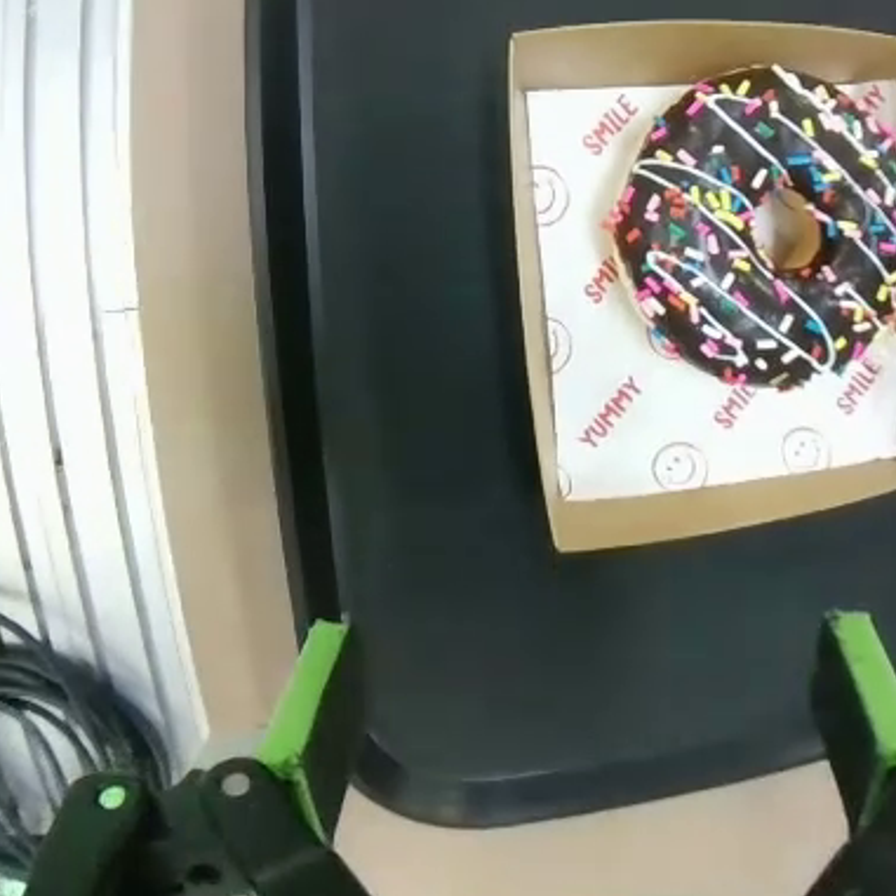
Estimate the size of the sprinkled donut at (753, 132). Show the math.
True size ≈ 9.1 cm
Edge pixels: (658, 119), (874, 336)
Size in pixels = √((874 - 658)² + (336 - 119)²) = 306 px
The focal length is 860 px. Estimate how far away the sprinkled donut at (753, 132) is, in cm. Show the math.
Distance = focal length · true size / size in pixels = 860 · 9.1 / 306 = 25.6 cm
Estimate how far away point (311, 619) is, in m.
0.244
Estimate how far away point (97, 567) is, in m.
0.380
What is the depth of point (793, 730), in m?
0.285
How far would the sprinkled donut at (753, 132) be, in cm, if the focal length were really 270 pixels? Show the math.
Distance = focal length · true size / size in pixels = 270 · 9.1 / 306 = 8.0 cm
